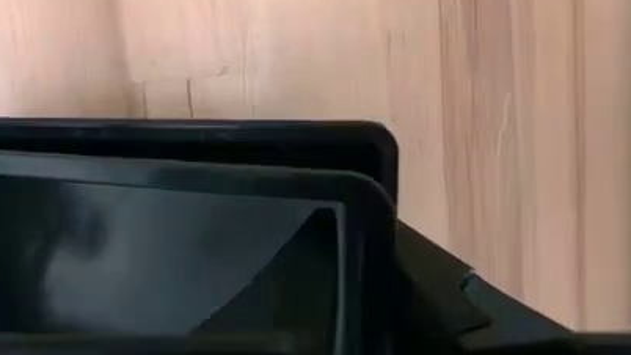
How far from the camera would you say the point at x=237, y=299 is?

2.7 in

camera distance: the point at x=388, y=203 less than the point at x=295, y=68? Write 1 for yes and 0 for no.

1

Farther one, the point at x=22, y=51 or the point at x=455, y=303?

the point at x=22, y=51

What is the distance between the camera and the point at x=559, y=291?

7.8 in

